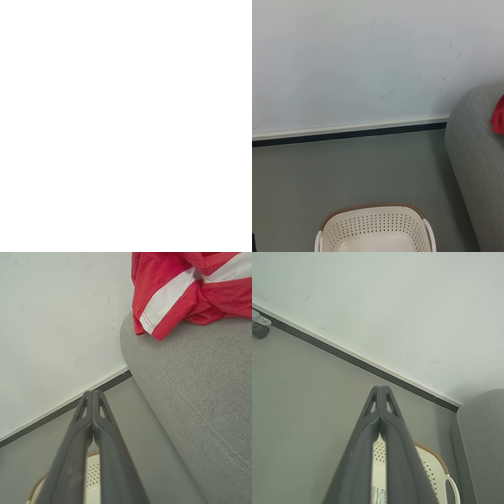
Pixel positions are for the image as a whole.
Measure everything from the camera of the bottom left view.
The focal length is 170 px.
Are the camera and the clothing seen at [190, 287] separated by more than 10 cm? (Y/N) Y.
Range to the surface at [196, 330]? ~29.4 cm.
Tell me if the surface at [15, 467] is beyond 200 cm from the camera. (Y/N) N.
How far back from the lens is the surface at [243, 436]? ~18.3 cm.
